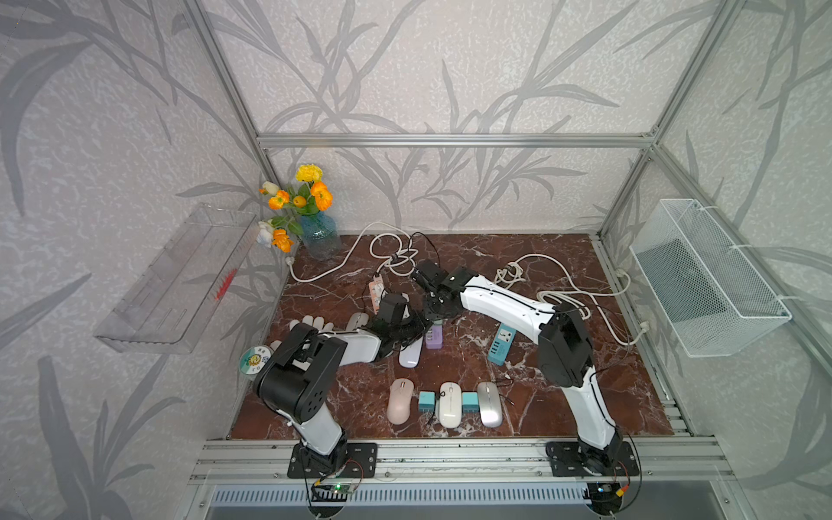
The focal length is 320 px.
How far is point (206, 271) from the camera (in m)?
0.79
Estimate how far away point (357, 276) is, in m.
1.10
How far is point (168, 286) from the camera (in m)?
0.68
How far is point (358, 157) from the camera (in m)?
1.02
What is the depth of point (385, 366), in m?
0.90
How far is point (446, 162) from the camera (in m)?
1.05
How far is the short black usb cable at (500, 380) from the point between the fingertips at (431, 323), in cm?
24.9
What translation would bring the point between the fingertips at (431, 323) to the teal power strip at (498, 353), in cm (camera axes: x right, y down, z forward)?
18.8, 7.7, -5.0
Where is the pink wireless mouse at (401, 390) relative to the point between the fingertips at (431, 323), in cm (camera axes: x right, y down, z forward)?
-7.7, 15.3, -11.7
